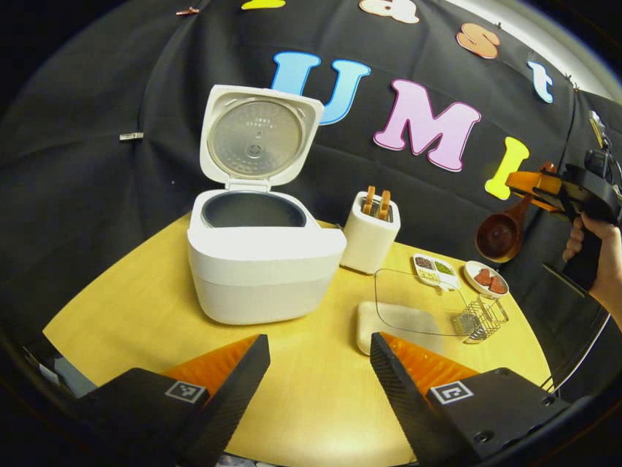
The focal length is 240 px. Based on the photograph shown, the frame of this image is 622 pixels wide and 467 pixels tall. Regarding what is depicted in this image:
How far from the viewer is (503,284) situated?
1.959 ft

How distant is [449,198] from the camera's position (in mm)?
754

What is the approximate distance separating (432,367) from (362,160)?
0.758 meters

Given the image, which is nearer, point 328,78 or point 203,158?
point 203,158

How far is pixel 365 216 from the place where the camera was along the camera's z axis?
1.725 ft

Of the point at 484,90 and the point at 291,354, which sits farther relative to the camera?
the point at 484,90

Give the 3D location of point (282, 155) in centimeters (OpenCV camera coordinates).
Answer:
(-6.6, -20.1, 50.5)

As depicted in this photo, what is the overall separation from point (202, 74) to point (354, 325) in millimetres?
1002

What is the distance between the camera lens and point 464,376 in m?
0.073

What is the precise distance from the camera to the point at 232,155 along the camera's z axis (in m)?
0.465

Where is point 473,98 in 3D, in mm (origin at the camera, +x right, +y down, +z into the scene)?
(572, -545, 539)

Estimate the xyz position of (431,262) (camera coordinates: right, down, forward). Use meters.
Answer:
(0.396, 0.109, 0.692)

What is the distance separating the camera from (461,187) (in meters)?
0.726

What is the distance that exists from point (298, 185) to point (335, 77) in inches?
18.03

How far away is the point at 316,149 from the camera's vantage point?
742mm

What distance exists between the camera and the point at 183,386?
6.9 centimetres

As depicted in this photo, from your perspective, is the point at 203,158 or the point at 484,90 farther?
the point at 484,90

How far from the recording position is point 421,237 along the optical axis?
842 mm

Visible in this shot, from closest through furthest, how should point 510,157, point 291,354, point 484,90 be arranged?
1. point 291,354
2. point 484,90
3. point 510,157

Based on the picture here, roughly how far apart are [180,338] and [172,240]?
0.316 metres

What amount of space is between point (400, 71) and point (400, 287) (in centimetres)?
78.4

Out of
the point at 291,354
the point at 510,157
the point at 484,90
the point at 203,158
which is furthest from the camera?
the point at 510,157

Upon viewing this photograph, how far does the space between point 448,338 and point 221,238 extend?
503mm
